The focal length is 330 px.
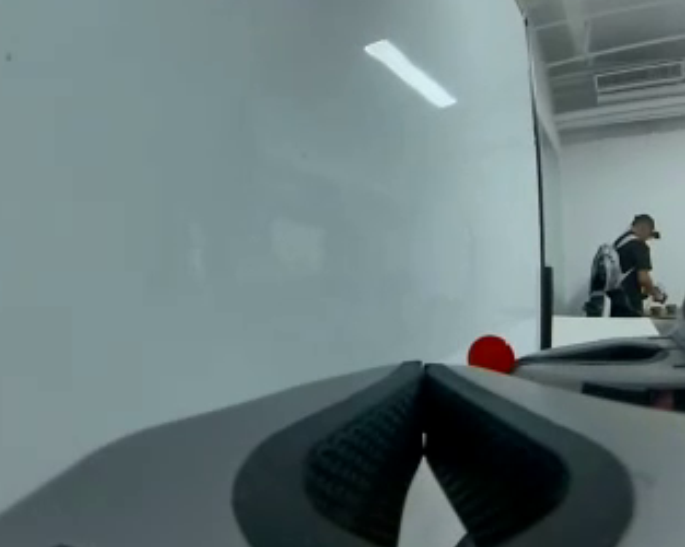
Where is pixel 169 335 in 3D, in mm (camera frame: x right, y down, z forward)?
(-74, 28, 143)

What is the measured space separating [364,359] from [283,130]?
158 mm

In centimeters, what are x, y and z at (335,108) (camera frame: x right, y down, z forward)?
(-0.7, -10.3, 19.3)

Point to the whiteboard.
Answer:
(117, 123)

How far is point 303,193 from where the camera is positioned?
184 mm

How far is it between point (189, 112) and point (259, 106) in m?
0.037

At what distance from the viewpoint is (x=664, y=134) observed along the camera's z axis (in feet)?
7.577

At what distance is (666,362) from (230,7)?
0.961 ft

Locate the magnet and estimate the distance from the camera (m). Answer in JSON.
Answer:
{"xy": [489, 353], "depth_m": 0.189}

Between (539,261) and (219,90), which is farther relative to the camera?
(539,261)

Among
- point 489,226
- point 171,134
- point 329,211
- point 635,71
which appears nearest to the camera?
point 171,134

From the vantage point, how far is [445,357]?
31.5cm

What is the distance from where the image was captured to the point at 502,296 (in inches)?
16.32

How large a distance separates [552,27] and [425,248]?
136.87 inches

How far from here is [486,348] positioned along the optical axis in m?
0.190

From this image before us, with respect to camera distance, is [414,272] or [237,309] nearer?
[237,309]

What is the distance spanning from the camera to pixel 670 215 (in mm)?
2351

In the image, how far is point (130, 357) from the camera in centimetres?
13.1

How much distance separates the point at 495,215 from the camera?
390 millimetres
